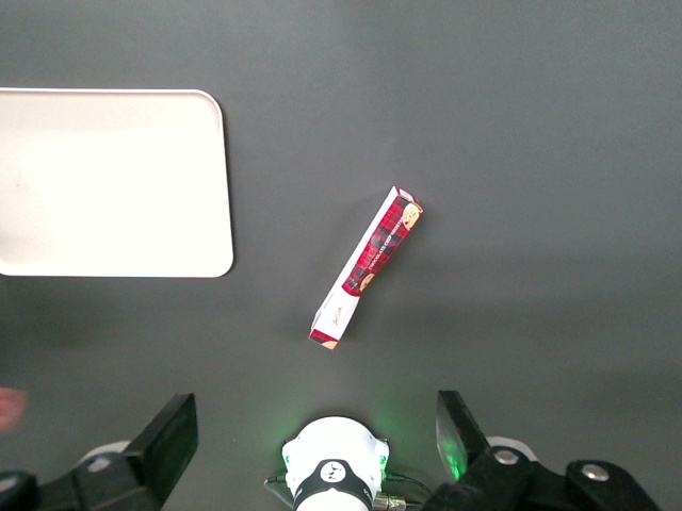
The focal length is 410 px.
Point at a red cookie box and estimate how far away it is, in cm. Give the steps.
Pixel: (368, 267)
Endpoints: (320, 343), (410, 195)
Size in the image = √((410 - 320)² + (343 - 195)²) = 173 px
Actual size ≈ 24.1 cm
Distance from the camera = focal length × actual size / size in the image = 410 × 24.1 / 173 = 57.1 cm
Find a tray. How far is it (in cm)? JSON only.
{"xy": [108, 181], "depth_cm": 59.2}
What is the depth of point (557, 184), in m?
0.59
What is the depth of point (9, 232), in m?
0.61
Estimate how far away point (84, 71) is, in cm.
55.0
